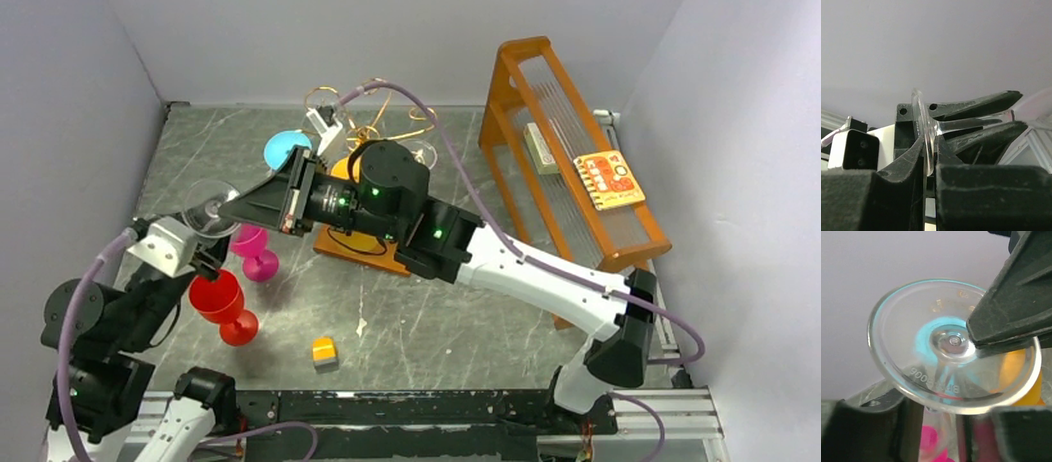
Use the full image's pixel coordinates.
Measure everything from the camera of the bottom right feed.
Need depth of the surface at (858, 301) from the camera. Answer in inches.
25.5 in
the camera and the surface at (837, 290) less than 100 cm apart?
yep
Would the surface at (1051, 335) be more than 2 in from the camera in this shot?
yep
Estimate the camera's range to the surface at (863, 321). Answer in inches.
27.0 in
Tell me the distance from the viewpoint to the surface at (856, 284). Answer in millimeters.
622 mm
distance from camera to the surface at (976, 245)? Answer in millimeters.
703 mm
